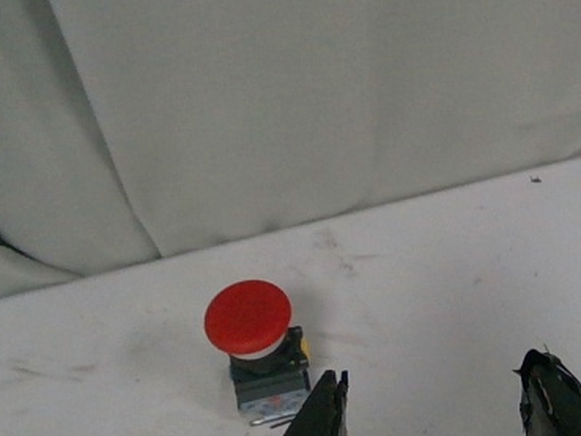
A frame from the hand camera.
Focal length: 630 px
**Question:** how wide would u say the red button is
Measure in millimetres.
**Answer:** 36 millimetres.

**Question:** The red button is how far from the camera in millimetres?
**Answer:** 270 millimetres.

